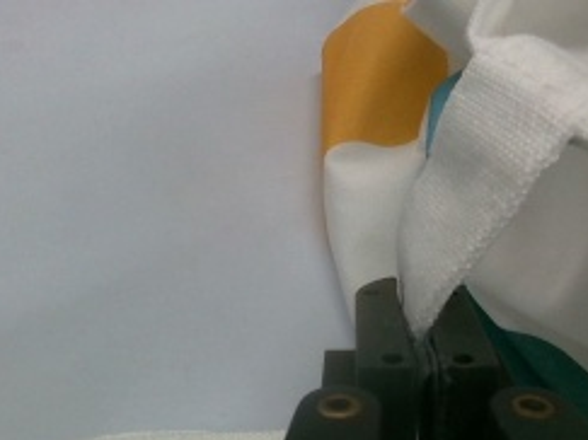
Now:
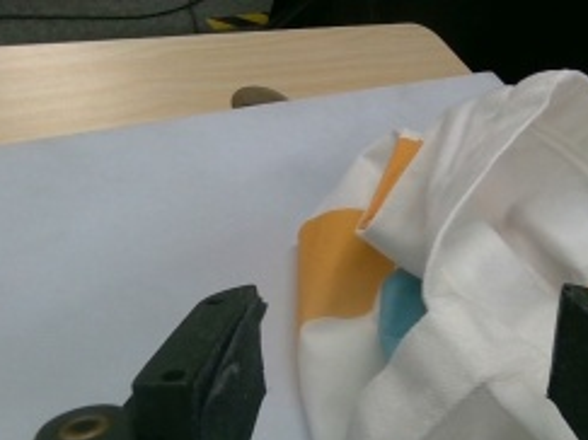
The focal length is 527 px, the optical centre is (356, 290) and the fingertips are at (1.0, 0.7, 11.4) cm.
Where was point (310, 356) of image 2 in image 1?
[338, 188]
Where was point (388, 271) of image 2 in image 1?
[440, 77]
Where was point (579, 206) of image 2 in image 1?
out of view
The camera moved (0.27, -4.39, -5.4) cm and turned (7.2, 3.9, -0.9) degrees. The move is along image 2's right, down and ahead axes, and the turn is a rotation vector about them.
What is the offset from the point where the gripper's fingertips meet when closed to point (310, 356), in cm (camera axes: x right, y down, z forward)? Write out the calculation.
Match in image 1: (338, 188)
Lens distortion: small
Corrected for the turn = (338, 188) rotated by (-7.2, -3.9, 0.9) degrees = (304, 255)
Parallax in y = 255 - 356 = -101 px
Pixels from centre = 255 - 290 = -35 px
Depth = (focal length * move down - pixels from centre * move ahead) / parallax = (527 * (-4.39) - (-35) * (-5.4)) / (-101) = (-2313.53 - 189) / (-101) = -2502.53 / (-101) = 24.8 cm
Right of the camera = (x - centre x) * depth / focal length = (310 - 356) * 24.8 / 527 = -2.2 cm
Down from the camera = (y - centre y) * depth / focal length = (356 - 290) * 24.8 / 527 = 3.1 cm
Offset = (right, down, depth) - fingertips = (-2.2, 3.1, 24.8) - (1.0, 0.7, 11.4) = (-3.2, 2.4, 13.4) cm
Between the fingers? no
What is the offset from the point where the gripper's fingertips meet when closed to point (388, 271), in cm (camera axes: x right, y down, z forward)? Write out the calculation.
Match in image 1: (440, 77)
Lens distortion: small
Corrected for the turn = (440, 77) rotated by (-7.2, -3.9, 0.9) degrees = (404, 153)
Parallax in y = 153 - 271 = -118 px
Pixels from centre = 153 - 290 = -137 px
Depth = (focal length * move down - pixels from centre * move ahead) / parallax = (527 * (-4.39) - (-137) * (-5.4)) / (-118) = (-2313.53 - 739.8) / (-118) = -3053.33 / (-118) = 25.9 cm
Right of the camera = (x - centre x) * depth / focal length = (388 - 356) * 25.9 / 527 = 1.6 cm
Down from the camera = (y - centre y) * depth / focal length = (271 - 290) * 25.9 / 527 = -0.9 cm
Offset = (right, down, depth) - fingertips = (1.6, -0.9, 25.9) - (1.0, 0.7, 11.4) = (0.6, -1.6, 14.5) cm
Between the fingers? no
